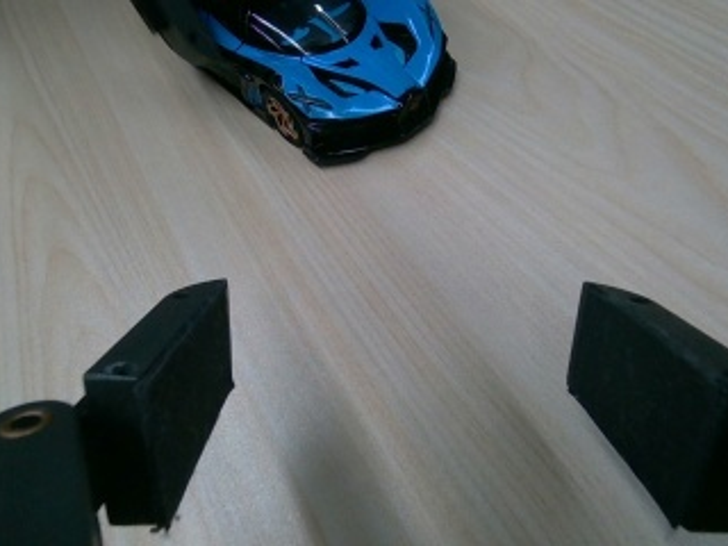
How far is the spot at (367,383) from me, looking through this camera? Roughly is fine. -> Approximately 13 centimetres.
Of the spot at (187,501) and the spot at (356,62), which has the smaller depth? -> The spot at (187,501), by the look of it.
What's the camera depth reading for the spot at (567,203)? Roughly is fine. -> The depth is 15 centimetres.
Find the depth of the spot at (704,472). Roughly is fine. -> It's roughly 7 centimetres from the lens.
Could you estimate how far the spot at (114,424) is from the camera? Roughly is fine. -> Close to 6 centimetres.
